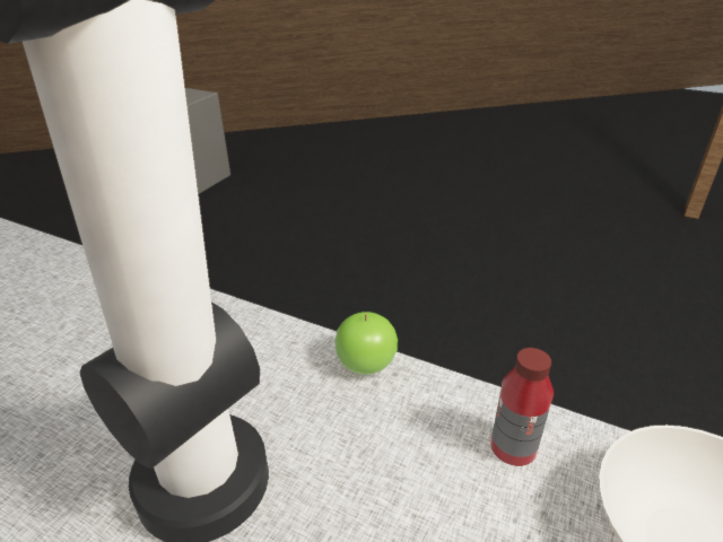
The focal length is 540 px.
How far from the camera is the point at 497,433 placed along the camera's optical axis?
1.771 feet

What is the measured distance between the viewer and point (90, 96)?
0.26m

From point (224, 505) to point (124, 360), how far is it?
17.2 cm

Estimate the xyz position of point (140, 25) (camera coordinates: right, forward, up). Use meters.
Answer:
(-0.104, 0.255, 0.116)

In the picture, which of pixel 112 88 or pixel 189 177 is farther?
pixel 189 177

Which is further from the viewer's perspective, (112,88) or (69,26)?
(112,88)

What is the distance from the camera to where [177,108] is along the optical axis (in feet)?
0.97

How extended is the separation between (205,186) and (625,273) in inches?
74.81

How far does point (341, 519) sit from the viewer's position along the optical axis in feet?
1.64

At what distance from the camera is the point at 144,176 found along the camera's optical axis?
0.30 metres

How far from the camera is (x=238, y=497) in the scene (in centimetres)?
48.0

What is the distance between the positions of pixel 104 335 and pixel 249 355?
36.5 cm

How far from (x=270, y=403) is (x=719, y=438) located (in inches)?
17.66

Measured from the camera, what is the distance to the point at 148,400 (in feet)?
1.27

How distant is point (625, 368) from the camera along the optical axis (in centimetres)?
162.6

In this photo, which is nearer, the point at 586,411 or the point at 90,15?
the point at 90,15

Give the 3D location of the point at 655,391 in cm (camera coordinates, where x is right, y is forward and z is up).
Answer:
(84.3, 155.1, -34.5)
